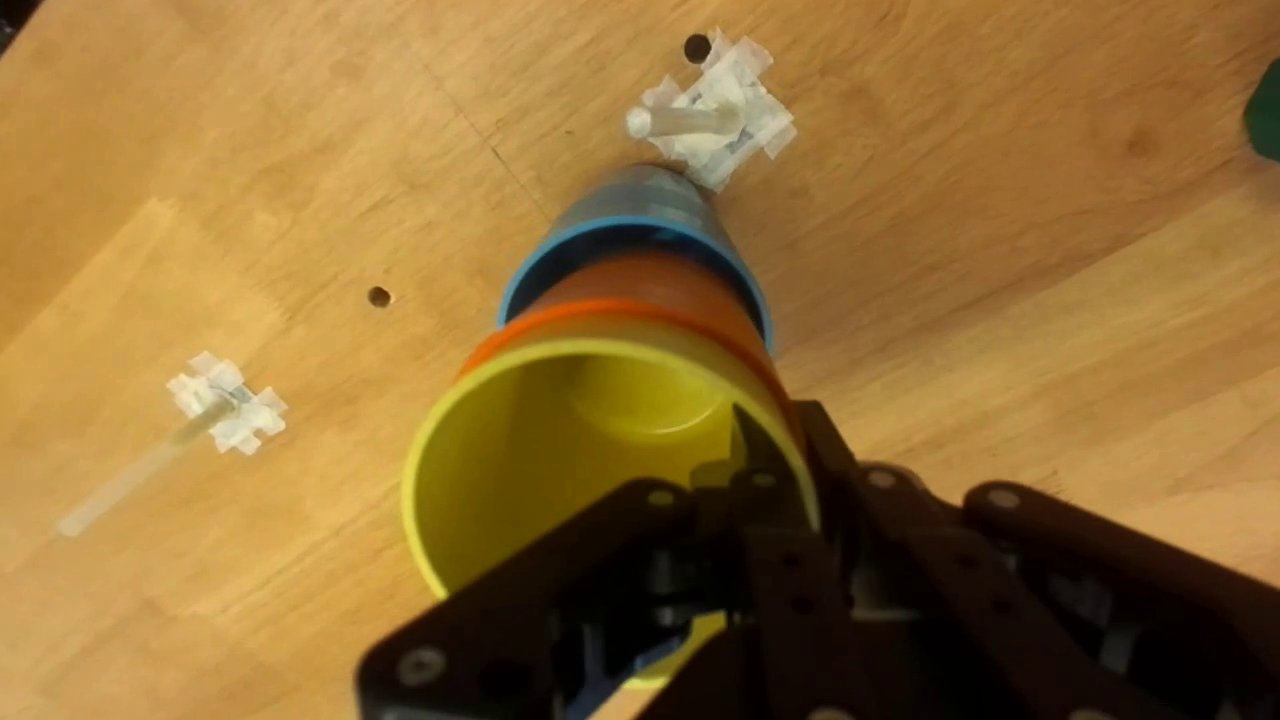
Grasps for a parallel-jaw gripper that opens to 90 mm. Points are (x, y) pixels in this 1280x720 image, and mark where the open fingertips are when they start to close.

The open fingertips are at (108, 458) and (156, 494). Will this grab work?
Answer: Yes

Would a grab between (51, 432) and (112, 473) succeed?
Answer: No

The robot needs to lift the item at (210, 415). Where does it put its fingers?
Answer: [[90, 466], [162, 508]]

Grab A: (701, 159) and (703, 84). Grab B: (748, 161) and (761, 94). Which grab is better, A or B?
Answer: A

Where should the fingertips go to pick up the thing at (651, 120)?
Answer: [[603, 128], [750, 121]]

